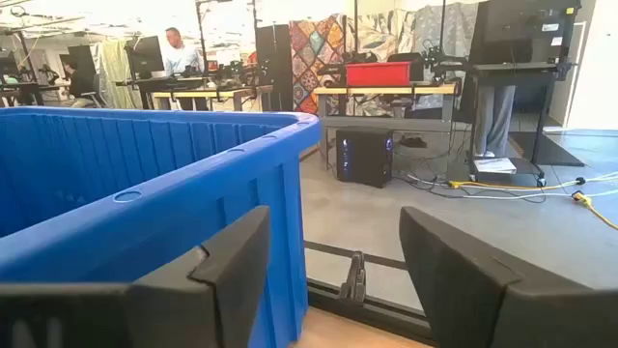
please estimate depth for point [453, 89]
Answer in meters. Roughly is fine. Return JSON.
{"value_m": 2.6}
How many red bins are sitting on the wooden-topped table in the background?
There is one red bin on the table.
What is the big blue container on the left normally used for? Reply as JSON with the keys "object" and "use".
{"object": "blue plastic container", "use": "holding or storing items"}
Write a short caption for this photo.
A gripper beside a large plastic tub in a workshop with desks, monitors and hanging fabrics.
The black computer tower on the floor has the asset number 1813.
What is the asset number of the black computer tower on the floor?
The asset number of the black computer tower is 1813.
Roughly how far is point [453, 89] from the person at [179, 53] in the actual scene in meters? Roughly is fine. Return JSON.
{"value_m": 3.0}
